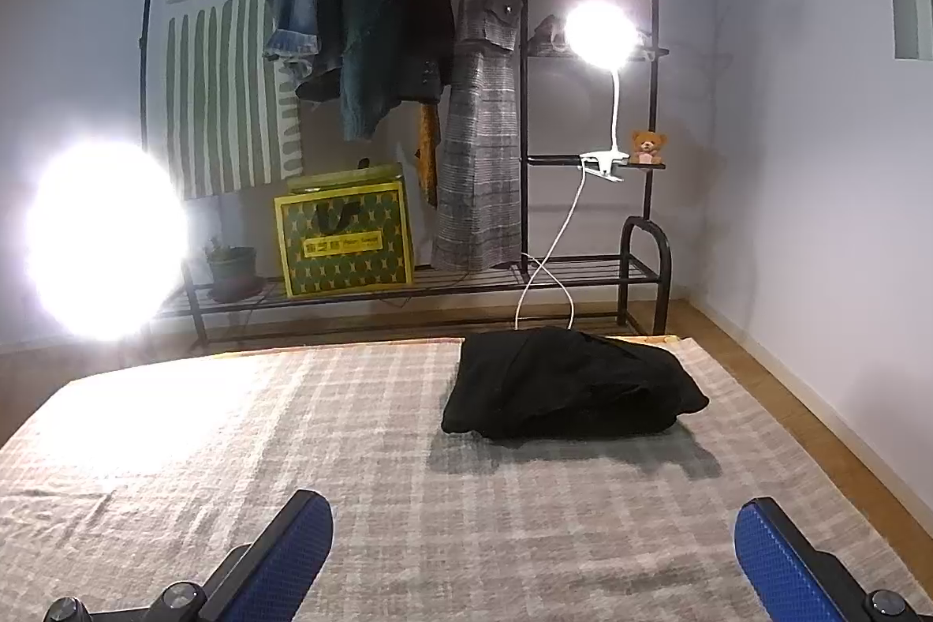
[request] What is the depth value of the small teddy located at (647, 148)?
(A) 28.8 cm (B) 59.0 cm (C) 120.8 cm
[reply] C
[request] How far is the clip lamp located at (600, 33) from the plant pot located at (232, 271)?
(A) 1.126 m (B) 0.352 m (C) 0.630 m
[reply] A
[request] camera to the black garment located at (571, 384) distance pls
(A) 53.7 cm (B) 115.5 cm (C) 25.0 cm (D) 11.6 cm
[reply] A
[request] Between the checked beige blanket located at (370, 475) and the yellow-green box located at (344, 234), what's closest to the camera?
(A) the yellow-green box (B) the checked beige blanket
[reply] B
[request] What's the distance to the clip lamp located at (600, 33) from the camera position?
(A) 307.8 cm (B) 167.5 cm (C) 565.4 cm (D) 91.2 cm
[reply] D
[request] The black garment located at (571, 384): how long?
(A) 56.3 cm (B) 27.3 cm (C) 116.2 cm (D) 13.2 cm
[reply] B
